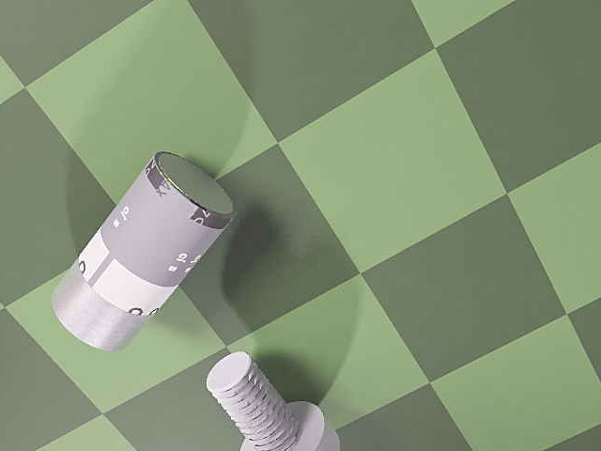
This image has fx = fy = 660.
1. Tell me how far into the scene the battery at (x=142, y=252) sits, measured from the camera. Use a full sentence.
The estimated depth of the battery at (x=142, y=252) from the camera is 162 mm.
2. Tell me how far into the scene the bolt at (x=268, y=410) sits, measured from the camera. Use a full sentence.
The estimated depth of the bolt at (x=268, y=410) from the camera is 192 mm.
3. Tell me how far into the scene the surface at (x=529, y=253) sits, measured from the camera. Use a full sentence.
The estimated depth of the surface at (x=529, y=253) from the camera is 201 mm.
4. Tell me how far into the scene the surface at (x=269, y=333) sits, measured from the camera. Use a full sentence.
The estimated depth of the surface at (x=269, y=333) from the camera is 205 mm.
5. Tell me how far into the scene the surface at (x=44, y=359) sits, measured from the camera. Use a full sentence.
The estimated depth of the surface at (x=44, y=359) from the camera is 202 mm.
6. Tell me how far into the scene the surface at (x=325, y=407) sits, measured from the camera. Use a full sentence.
The estimated depth of the surface at (x=325, y=407) from the camera is 219 mm.
